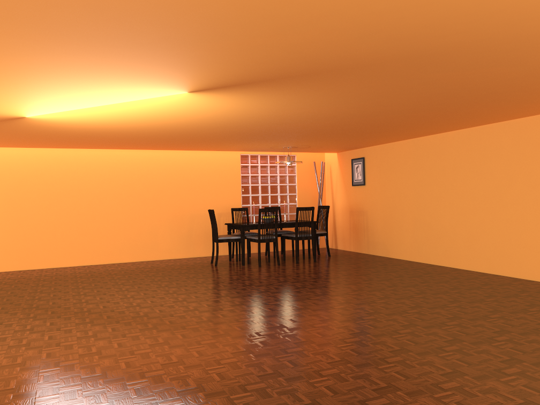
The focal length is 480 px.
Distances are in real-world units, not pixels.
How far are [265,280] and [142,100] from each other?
102 inches

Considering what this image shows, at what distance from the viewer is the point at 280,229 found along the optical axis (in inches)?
309

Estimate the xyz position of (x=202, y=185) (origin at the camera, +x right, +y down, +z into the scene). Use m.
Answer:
(-1.12, -0.29, 7.89)

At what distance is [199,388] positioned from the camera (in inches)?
92.5

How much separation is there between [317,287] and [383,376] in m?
2.48

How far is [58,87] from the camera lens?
3199 mm

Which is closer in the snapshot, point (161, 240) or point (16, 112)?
point (16, 112)

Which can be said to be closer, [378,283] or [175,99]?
[175,99]

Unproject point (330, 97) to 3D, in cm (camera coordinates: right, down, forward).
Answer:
(48, -83, 376)

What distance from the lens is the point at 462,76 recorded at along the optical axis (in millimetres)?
3188

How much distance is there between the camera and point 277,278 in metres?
5.51

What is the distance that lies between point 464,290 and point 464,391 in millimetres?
2542

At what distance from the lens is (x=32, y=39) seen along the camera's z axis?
2.26 m

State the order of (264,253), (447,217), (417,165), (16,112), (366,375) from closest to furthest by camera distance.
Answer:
(366,375), (16,112), (447,217), (417,165), (264,253)

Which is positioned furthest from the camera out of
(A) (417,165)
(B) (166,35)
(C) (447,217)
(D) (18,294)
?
(A) (417,165)

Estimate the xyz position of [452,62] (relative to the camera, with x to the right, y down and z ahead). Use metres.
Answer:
(1.10, -0.84, 2.86)

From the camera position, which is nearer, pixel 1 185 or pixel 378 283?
pixel 378 283

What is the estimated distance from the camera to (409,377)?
2.41 metres

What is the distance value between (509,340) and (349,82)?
6.44ft

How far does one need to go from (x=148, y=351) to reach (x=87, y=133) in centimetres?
315

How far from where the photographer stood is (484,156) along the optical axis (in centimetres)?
550

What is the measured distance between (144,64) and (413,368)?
7.37ft

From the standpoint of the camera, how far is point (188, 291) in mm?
4869
